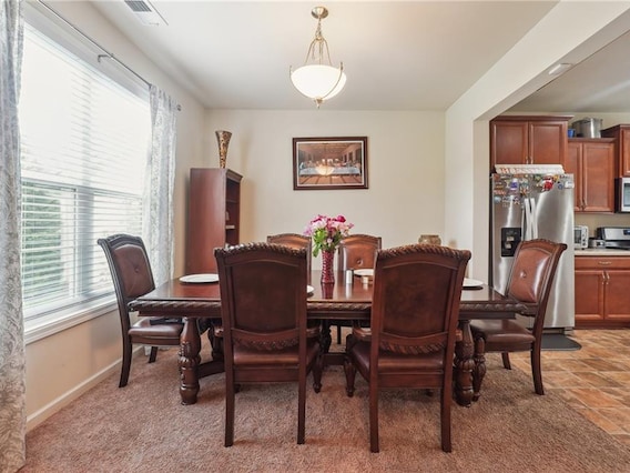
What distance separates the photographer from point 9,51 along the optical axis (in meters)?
1.56

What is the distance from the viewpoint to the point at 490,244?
11.4 feet

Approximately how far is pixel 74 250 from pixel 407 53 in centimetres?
299

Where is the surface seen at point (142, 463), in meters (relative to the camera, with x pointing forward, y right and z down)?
(1.59, -0.81, 1.07)

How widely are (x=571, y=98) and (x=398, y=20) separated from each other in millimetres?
2649

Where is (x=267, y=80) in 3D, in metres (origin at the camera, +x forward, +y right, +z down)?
(3.38, -0.47, -1.59)

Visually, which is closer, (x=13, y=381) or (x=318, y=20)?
(x=13, y=381)

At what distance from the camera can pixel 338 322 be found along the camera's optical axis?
91.9 inches

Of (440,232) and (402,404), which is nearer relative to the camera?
(402,404)

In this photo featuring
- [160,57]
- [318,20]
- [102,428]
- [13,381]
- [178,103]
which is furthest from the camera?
[178,103]

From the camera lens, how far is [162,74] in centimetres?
326

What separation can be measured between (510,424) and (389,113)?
142 inches

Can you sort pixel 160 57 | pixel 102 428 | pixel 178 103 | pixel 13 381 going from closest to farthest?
pixel 13 381 → pixel 102 428 → pixel 160 57 → pixel 178 103

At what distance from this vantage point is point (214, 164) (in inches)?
170

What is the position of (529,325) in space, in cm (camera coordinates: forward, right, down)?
(339, 227, 94)

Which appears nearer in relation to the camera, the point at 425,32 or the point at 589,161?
the point at 425,32

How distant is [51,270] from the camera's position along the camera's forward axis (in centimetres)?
215

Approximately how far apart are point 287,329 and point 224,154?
9.40ft

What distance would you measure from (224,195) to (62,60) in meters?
1.73

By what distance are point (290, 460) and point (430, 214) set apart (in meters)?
3.43

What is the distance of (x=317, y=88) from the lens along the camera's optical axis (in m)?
2.20

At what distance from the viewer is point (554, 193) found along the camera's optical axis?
3.31m

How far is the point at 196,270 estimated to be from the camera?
3.73 metres
